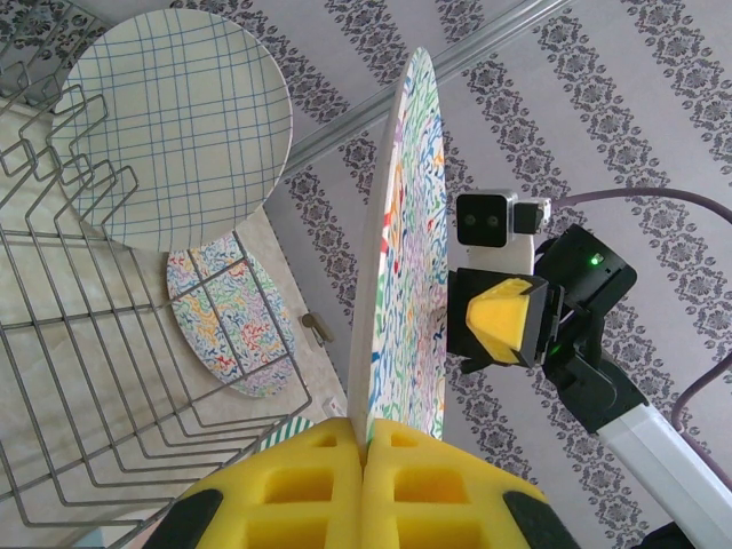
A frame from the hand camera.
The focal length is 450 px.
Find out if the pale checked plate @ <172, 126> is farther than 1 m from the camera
no
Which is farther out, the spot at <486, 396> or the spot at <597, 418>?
spot at <486, 396>
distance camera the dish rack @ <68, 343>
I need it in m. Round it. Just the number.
0.39
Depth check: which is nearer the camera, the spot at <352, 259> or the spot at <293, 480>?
spot at <293, 480>
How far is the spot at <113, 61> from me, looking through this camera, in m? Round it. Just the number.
0.47
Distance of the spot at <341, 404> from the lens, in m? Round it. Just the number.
0.79
